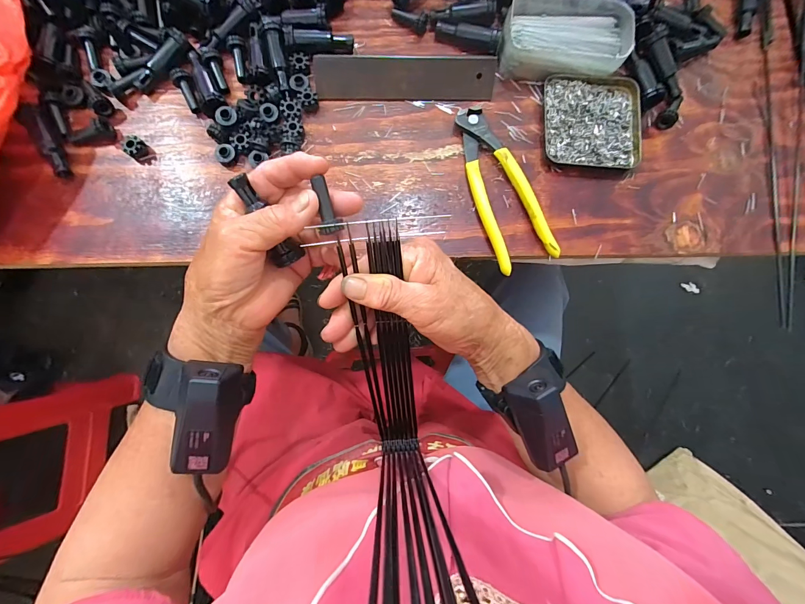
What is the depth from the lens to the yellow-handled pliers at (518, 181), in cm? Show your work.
Edges: (455, 124), (511, 264)
Physical span across the view ≈ 14.5 cm
Span in pixels = √((511 − 455)² + (264 − 124)²) = 151 px
Focal length ≈ 340 px
Depth = focal length × physical span / span in pixels = 340 × 14.5 / 151 = 32.6 cm
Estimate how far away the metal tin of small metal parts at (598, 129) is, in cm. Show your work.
Edges: (543, 123), (641, 123)
Physical span across the view ≈ 9.9 cm
Span in pixels = 641 − 543 = 98 px
Depth = focal length × physical span / span in pixels = 340 × 9.9 / 98 = 34.3 cm
